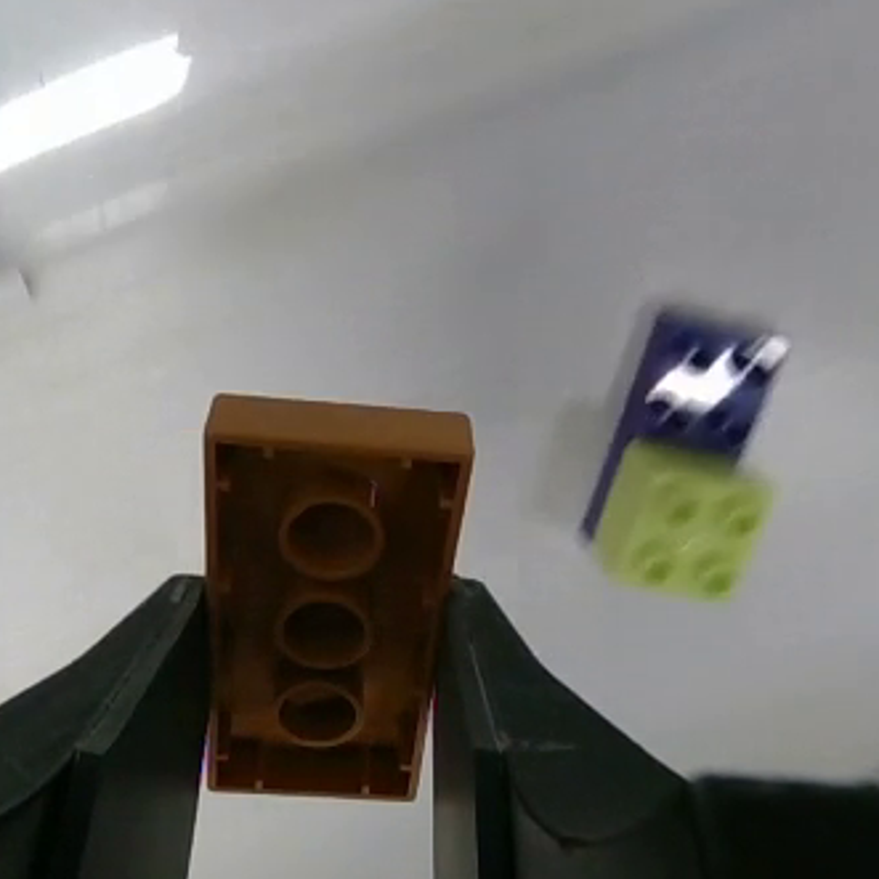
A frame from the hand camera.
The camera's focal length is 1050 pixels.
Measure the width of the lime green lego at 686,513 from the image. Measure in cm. 4
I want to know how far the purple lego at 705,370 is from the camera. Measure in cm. 26
